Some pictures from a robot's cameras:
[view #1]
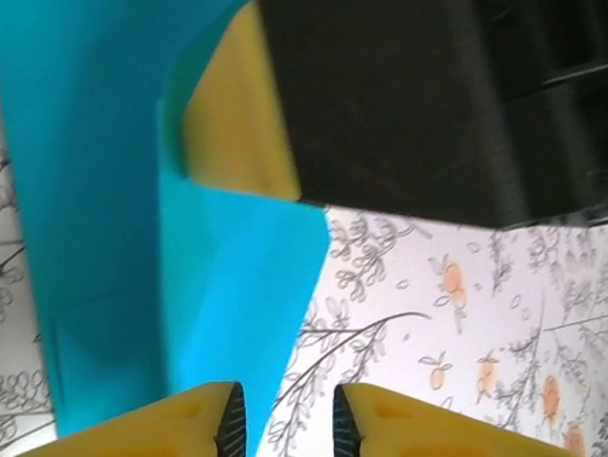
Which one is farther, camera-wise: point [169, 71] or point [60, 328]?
Point [169, 71].
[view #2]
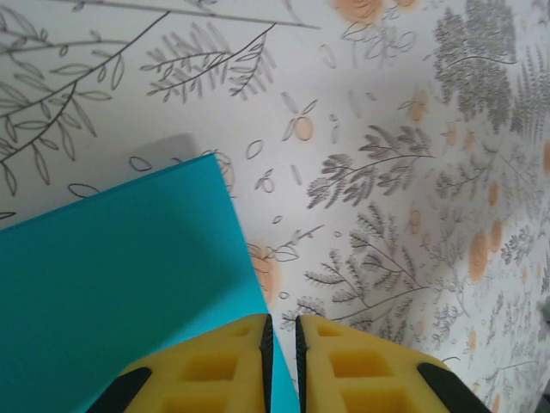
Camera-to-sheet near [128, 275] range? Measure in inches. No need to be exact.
4 in.
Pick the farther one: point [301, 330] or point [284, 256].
Point [284, 256].
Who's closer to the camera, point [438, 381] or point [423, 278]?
Point [438, 381].
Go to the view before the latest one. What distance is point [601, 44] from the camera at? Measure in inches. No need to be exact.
3 in.
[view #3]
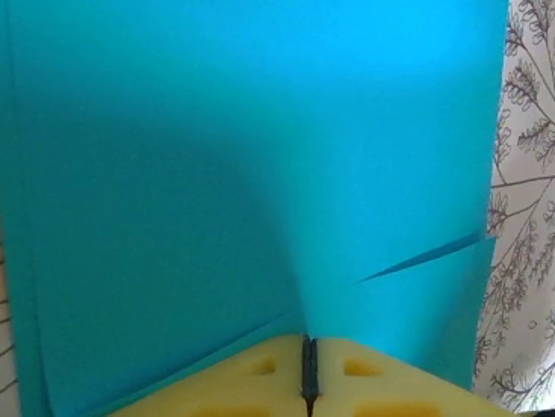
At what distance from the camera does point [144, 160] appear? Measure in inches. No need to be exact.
3 in.
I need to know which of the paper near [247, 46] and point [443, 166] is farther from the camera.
Point [443, 166].
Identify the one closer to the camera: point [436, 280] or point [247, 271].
Point [247, 271].
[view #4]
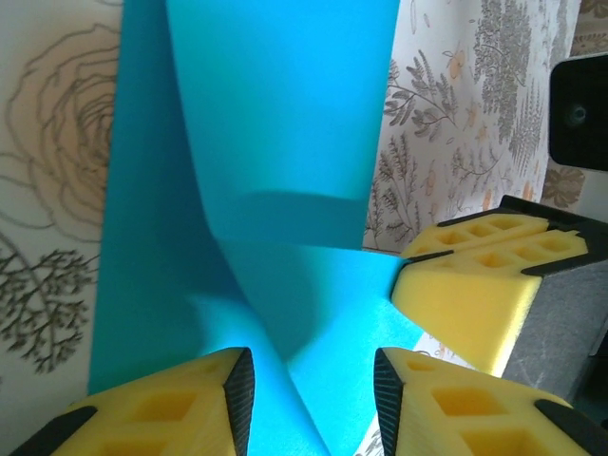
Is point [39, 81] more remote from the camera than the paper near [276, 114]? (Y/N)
N.
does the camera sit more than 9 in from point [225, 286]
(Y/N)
N.
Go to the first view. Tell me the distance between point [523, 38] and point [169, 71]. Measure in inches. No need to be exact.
4 in.
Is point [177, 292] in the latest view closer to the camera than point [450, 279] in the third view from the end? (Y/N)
Y.
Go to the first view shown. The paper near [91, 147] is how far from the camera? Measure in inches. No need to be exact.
5 in.
